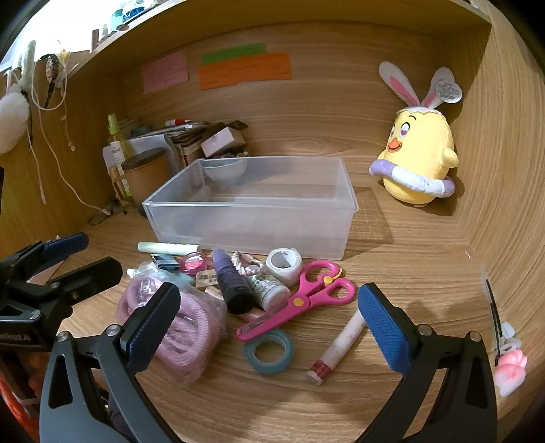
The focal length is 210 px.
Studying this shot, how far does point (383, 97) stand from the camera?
32.3 cm

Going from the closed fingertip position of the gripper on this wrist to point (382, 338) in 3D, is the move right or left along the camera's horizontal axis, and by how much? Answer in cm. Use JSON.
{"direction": "right", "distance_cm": 5.0}

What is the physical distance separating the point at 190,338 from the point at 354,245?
0.219 meters

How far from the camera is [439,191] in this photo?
0.229 meters

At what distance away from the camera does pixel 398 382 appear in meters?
0.113

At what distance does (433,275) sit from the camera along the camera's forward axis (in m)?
0.195

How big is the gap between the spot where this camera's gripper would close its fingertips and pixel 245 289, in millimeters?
48

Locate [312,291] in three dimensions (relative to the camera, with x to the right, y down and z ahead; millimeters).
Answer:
(43, 62, 193)

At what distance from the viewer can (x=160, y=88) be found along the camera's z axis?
402mm

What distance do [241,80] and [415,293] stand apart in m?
0.484

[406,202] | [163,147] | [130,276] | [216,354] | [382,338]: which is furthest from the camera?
[163,147]

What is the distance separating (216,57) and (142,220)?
15.21 inches

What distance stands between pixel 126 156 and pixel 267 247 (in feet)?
1.160

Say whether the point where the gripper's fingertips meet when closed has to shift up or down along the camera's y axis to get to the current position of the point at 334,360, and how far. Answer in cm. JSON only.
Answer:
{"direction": "down", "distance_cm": 6.7}

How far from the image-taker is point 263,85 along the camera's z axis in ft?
1.220

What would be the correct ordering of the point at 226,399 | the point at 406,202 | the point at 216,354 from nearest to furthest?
the point at 226,399
the point at 216,354
the point at 406,202

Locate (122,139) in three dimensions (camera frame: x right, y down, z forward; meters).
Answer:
(-0.302, -0.182, 0.333)

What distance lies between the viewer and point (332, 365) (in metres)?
0.132

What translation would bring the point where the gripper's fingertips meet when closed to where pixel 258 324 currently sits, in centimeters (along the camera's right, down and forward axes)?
(-0.9, 4.4, 3.1)

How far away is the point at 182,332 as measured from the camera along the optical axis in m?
0.150

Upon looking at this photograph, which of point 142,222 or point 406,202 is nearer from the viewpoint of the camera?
point 406,202

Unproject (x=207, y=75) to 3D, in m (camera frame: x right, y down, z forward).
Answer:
(-0.136, -0.342, 0.373)

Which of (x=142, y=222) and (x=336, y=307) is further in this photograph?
(x=142, y=222)

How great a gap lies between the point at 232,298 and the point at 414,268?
0.213 meters

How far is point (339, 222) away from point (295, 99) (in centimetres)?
31.1

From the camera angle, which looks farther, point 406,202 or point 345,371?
point 406,202

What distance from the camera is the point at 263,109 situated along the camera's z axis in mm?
404
